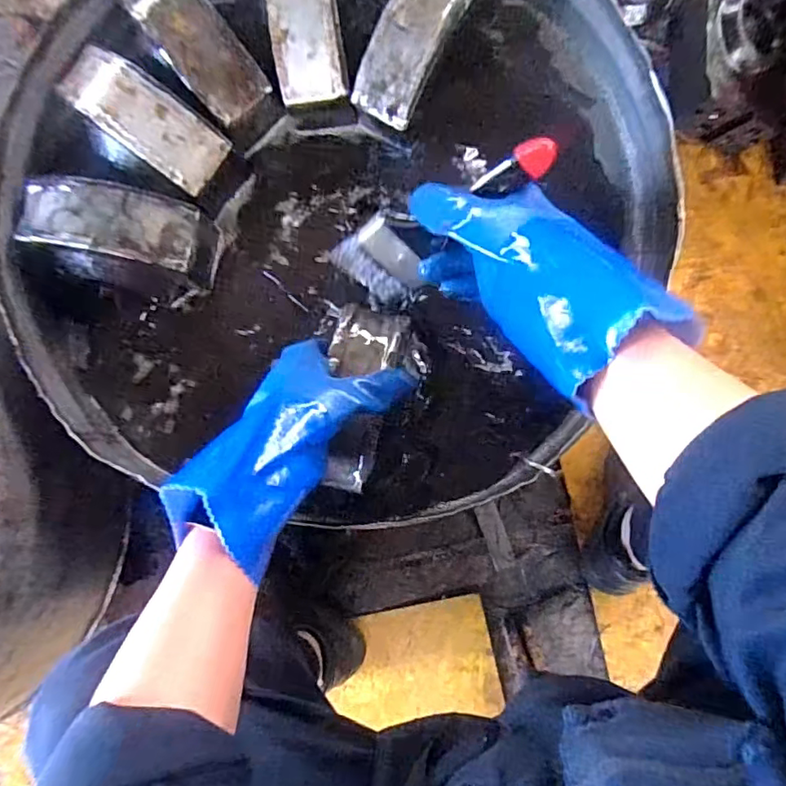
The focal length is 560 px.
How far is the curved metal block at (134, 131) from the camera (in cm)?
48.7
